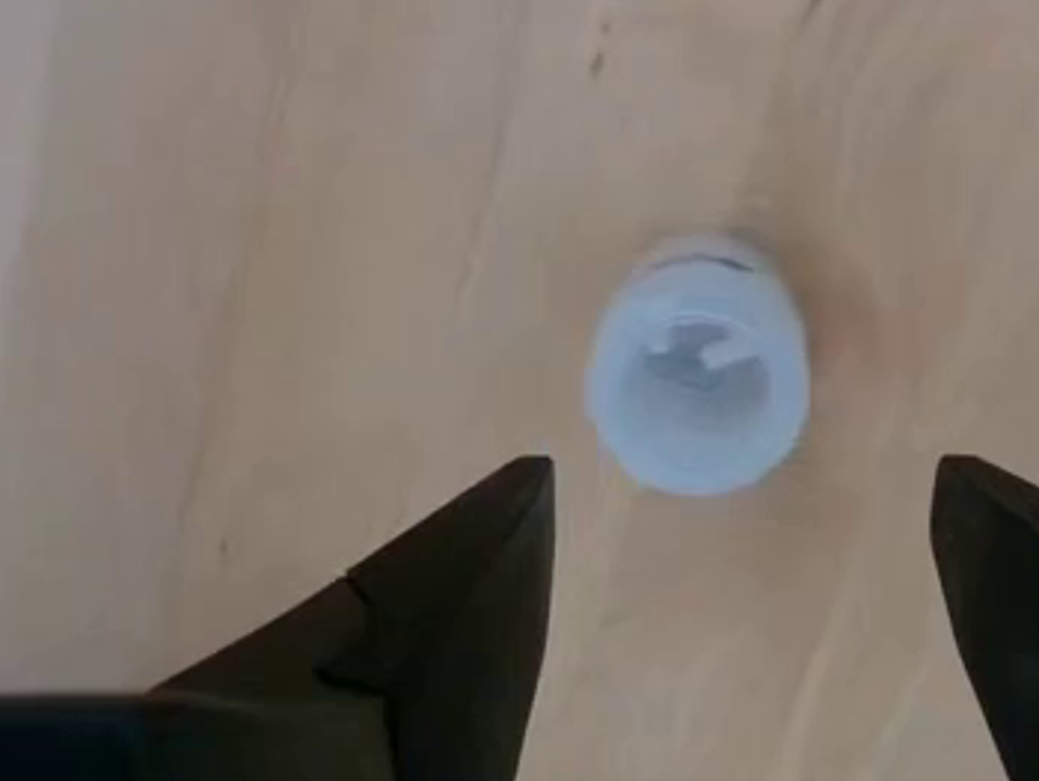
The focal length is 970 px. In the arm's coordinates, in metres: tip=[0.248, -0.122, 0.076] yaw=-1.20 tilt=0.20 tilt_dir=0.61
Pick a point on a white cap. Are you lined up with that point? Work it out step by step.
White cap: at (699, 351)
Where the gripper would land: (734, 451)
Gap right in the image ≈ -0.005 m
Gap up in the image ≈ 0.014 m
Image right, in the arm's axes = (cos(yaw), sin(yaw)) = (cos(-1.20), sin(-1.20)) = (0.362, -0.932)
Image up, in the arm's axes = (-sin(yaw), cos(yaw)) = (0.932, 0.362)
Move = gap right × image right + gap up × image up = -0.005 × (0.362, -0.932) + 0.014 × (0.932, 0.362) = (0.011, 0.010) m
New position = tip + move = (0.248, -0.122) + (0.011, 0.010) = (0.259, -0.112) m
Distance to move = √(0.011² + 0.010²) = 0.015 m
Lined up (within 0.02 m)? 0.015 < 0.02, so yes
